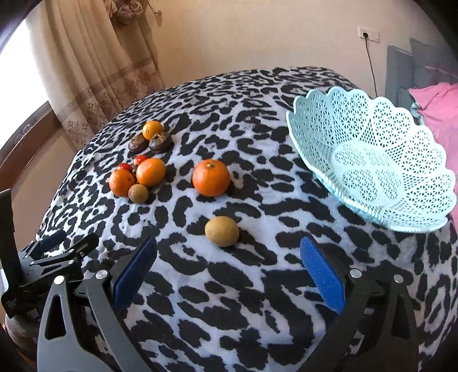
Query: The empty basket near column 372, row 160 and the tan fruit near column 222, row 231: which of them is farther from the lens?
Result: The empty basket
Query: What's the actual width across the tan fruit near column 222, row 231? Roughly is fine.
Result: 3 cm
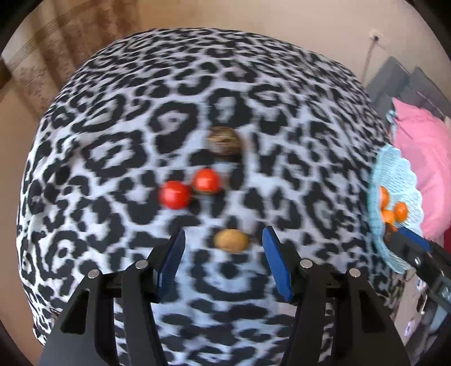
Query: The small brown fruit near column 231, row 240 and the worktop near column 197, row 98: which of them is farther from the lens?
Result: The worktop
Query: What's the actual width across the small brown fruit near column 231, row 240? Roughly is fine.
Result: 3 cm
